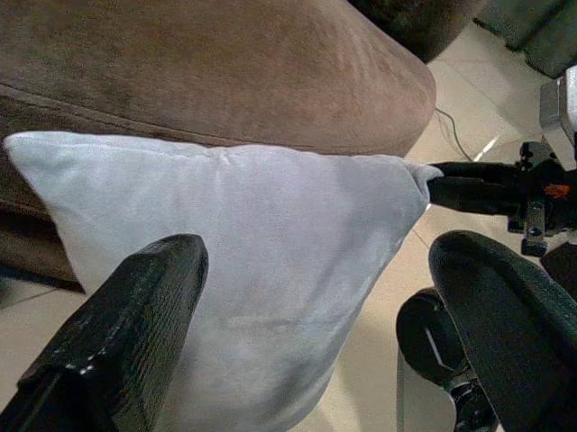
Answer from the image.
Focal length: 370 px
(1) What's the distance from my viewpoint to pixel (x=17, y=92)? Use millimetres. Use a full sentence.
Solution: Pixel (x=17, y=92) has a depth from the camera of 227 mm.
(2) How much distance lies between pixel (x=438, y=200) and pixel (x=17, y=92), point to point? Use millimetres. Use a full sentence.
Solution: Pixel (x=17, y=92) lies at a distance from pixel (x=438, y=200) of about 282 mm.
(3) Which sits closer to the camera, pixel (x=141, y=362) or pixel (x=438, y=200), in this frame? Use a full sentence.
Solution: Depth-wise, of pixel (x=141, y=362) and pixel (x=438, y=200), the nearer is pixel (x=141, y=362).
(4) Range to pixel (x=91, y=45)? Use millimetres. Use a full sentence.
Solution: The distance between the lens and pixel (x=91, y=45) is 224 mm.
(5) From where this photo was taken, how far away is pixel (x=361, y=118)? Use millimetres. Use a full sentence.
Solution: The camera is separated from pixel (x=361, y=118) by 332 mm.
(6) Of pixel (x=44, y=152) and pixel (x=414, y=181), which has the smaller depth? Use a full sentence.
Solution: Between pixel (x=44, y=152) and pixel (x=414, y=181), the one that comes first in depth is pixel (x=44, y=152).
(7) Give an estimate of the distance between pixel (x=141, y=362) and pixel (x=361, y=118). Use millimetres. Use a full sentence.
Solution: The Euclidean distance from pixel (x=141, y=362) to pixel (x=361, y=118) measures 303 mm.
